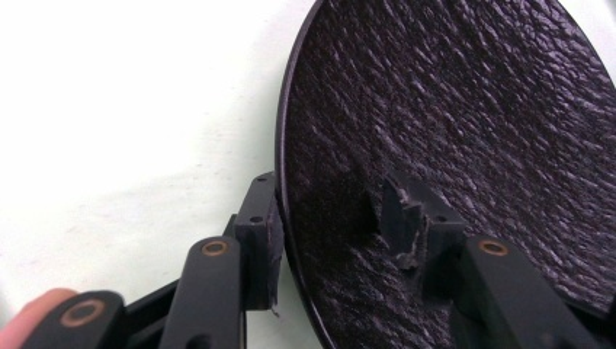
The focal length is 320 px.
Query: I need to know which of the plate at (x=471, y=109) and the surface at (x=76, y=154) is farther from the camera.
Result: the plate at (x=471, y=109)
Query: What's the camera depth reading for the surface at (x=257, y=293) (millimetres)?
Result: 73 millimeters
Query: i need the depth for the surface at (x=449, y=226)
(Unit: millimetres)
Result: 69 millimeters
Query: Is it the case that the surface at (x=209, y=301) lies farther from the camera than the surface at (x=420, y=330)? (Y/N)
Result: N
Query: how far is the plate at (x=471, y=109) from the surface at (x=76, y=154) in real life
(Unit: millimetres)
Result: 163 millimeters
Query: Camera-to-surface at (x=179, y=44) range (millimetres)?
Result: 122 millimeters
Query: Guess how far the surface at (x=302, y=259) is from the lens. (Unit: millimetres)
Result: 95 millimeters
